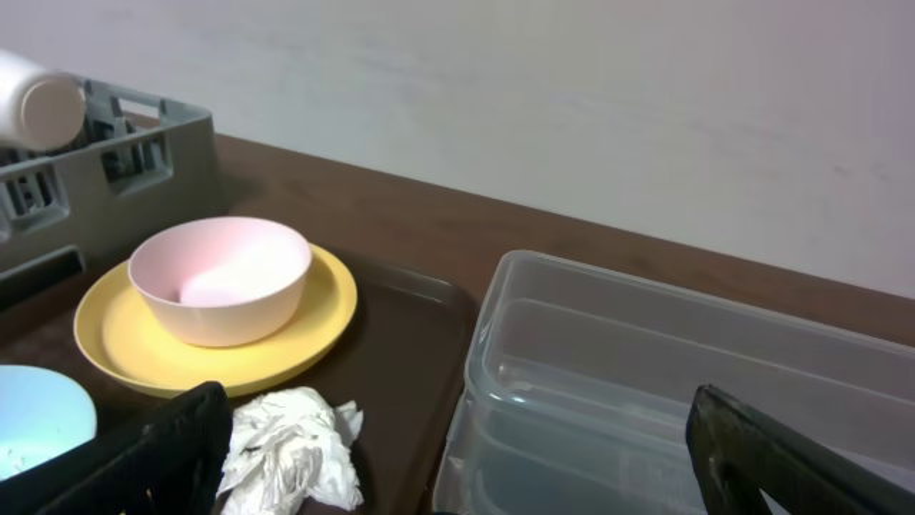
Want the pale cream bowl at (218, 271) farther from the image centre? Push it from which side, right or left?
right

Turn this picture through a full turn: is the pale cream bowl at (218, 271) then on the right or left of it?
left

